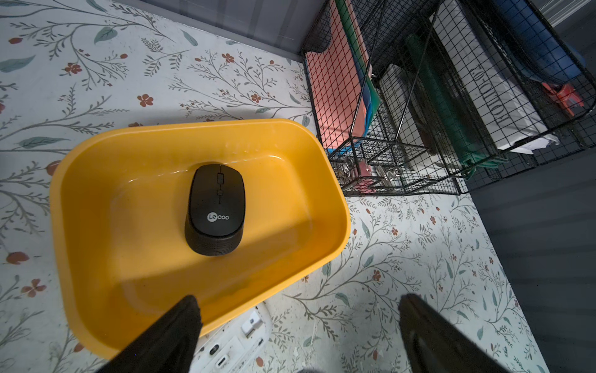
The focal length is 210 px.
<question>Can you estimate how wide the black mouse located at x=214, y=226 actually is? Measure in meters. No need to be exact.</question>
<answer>0.05m, roughly.</answer>
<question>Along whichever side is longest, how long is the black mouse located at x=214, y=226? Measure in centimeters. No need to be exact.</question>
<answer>10cm or so.</answer>
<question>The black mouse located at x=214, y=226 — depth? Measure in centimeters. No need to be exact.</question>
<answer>The black mouse located at x=214, y=226 sits about 21cm away.</answer>
